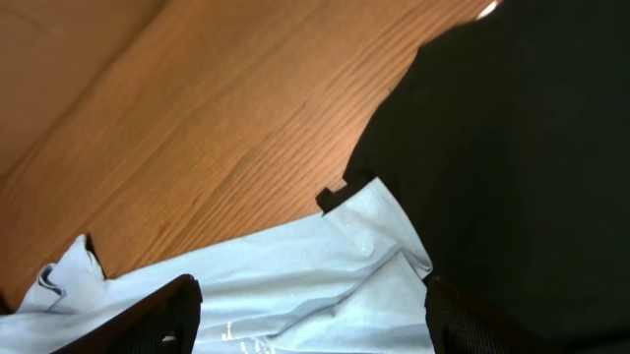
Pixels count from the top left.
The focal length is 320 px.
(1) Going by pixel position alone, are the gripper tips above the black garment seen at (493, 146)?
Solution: no
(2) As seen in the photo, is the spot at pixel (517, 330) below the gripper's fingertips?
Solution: yes
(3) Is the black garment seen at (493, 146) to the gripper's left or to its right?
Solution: right
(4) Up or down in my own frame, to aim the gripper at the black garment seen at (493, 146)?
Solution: down
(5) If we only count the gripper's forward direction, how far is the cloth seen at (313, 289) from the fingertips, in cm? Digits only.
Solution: 23.3
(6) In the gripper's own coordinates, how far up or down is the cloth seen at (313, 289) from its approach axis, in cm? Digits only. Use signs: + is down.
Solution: 22.5
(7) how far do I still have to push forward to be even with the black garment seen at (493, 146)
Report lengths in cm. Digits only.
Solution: 26.2
